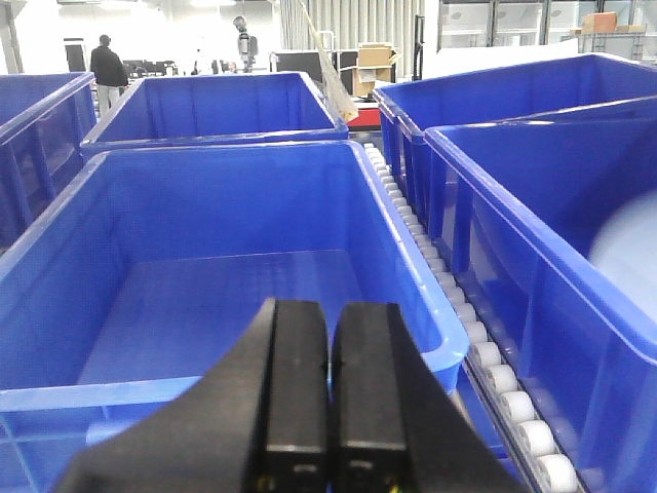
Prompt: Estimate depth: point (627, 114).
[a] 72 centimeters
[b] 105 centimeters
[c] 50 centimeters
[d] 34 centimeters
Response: [a]

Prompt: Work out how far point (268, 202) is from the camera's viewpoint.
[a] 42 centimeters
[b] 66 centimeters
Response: [b]

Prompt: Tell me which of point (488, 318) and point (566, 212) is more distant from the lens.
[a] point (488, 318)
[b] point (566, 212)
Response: [b]

